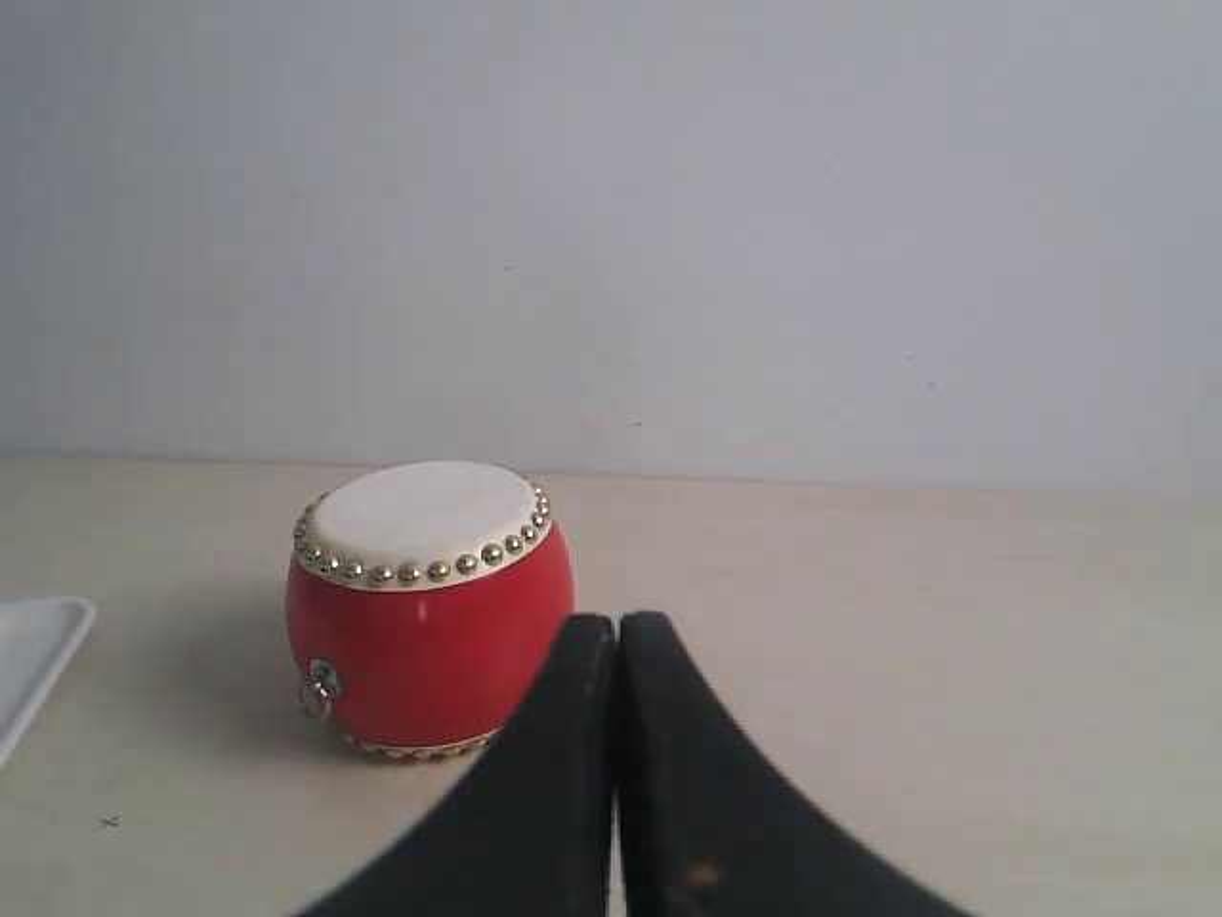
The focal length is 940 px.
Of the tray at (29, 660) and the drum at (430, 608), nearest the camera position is the drum.
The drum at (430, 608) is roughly 13.1 centimetres across.
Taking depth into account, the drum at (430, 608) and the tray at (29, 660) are 27.1 centimetres apart.
